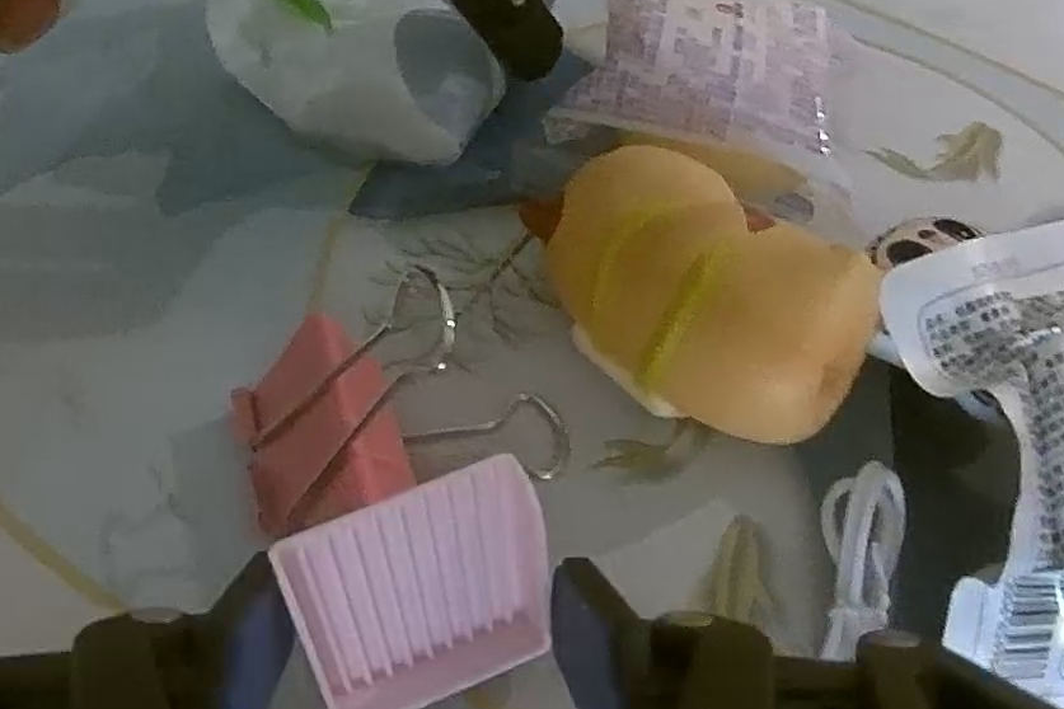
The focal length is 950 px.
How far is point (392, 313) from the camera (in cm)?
22.4
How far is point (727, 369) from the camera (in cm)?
16.9
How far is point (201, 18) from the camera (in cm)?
30.3
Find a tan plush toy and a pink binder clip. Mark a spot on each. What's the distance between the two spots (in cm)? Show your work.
Tan plush toy: at (701, 314), depth ≈ 17.0 cm
Pink binder clip: at (319, 414), depth ≈ 18.1 cm
Difference across the image ≈ 7.4 cm
Depth difference = 18.1 - 17.0 = 1.1 cm
Total distance = √(difference across the image² + depth difference²) = √(7.4² + 1.1²) = 7.5 cm
